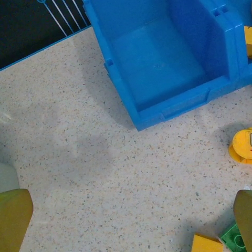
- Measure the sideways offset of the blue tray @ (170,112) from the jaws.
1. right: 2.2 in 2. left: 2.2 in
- 1. right: 2.2 in
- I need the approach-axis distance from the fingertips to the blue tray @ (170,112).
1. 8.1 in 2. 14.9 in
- 1. 8.1 in
